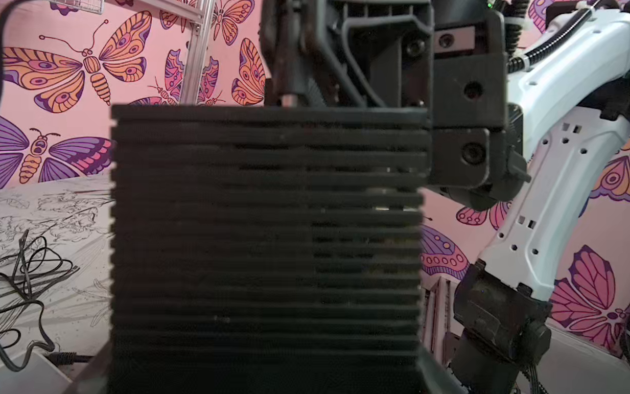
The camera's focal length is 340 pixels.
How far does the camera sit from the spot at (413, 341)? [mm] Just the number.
78
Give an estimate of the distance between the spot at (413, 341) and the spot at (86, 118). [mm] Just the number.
807
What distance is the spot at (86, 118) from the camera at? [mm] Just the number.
670
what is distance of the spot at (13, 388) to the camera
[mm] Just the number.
270
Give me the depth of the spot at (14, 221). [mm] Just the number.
484
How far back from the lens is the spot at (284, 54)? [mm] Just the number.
80
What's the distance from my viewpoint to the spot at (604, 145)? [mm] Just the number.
395
